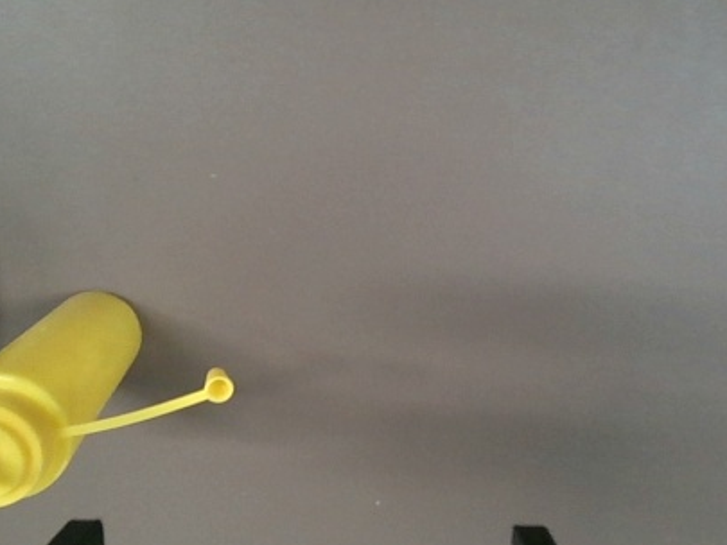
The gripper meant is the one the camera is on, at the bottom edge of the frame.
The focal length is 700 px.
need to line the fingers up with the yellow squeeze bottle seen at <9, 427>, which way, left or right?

left

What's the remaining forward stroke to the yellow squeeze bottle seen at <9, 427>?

6.5 cm

